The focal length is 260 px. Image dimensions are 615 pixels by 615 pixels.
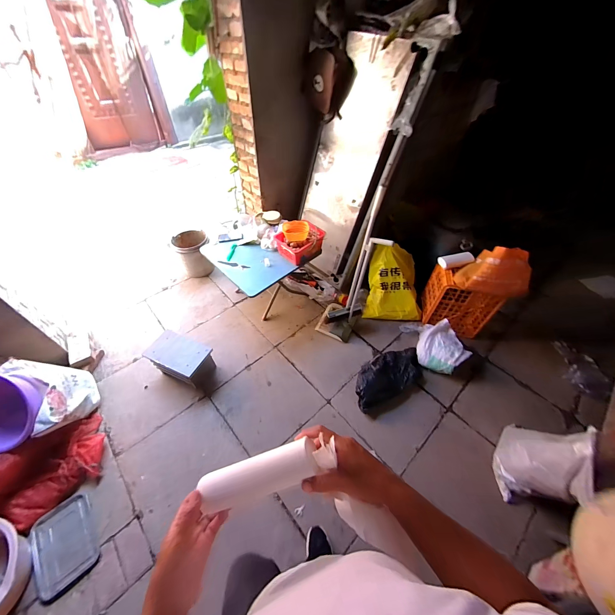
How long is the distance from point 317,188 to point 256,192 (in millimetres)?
480

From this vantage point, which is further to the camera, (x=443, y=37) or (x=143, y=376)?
(x=143, y=376)

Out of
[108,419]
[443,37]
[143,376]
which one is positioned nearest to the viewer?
[443,37]

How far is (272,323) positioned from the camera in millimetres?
2019

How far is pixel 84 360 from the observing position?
5.475 feet

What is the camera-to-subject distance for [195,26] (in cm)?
145.6

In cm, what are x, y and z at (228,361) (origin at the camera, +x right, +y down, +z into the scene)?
(-53.7, 36.6, 178.8)

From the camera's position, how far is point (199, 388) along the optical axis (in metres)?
1.643

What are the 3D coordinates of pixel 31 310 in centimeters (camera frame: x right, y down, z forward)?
(-165.1, 1.7, 156.5)

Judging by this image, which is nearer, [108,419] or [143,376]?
[108,419]

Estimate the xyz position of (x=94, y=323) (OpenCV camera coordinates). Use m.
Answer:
(-1.643, 0.120, 2.016)

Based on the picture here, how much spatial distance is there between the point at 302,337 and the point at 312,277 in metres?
0.642

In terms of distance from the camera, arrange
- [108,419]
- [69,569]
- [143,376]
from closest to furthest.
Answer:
1. [69,569]
2. [108,419]
3. [143,376]

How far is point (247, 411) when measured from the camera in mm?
1571

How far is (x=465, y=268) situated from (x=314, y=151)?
4.424 ft

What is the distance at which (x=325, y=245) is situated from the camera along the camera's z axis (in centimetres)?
211.1

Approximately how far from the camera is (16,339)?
4.712ft

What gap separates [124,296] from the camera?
2.454 m

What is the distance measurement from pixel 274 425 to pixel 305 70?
87.36 inches

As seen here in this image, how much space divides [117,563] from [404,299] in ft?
7.056

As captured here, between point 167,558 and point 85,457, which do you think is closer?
point 167,558

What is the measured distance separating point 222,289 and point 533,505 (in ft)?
7.612

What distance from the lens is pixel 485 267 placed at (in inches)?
62.21
